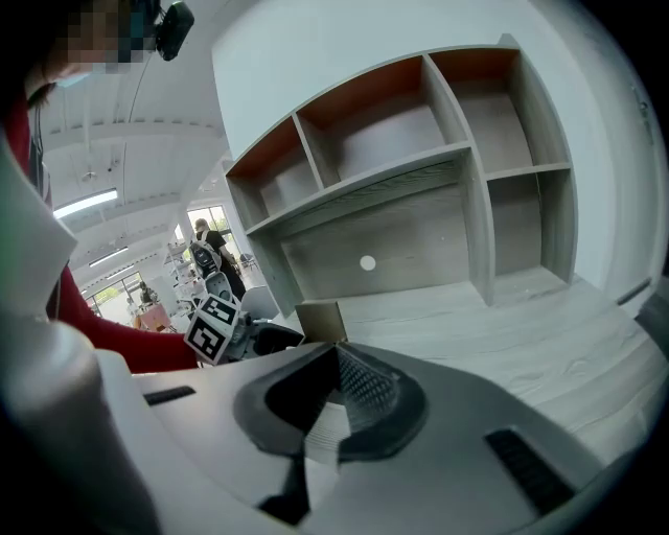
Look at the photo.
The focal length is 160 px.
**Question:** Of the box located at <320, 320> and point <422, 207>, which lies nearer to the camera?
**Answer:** The box located at <320, 320> is closest.

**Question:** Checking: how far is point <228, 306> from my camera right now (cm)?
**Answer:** It's roughly 23.6 cm from the lens.

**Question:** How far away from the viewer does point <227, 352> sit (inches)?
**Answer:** 7.8 in or so.

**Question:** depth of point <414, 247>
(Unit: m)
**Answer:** Depth: 0.413 m.

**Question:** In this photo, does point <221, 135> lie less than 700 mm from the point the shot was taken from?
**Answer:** No

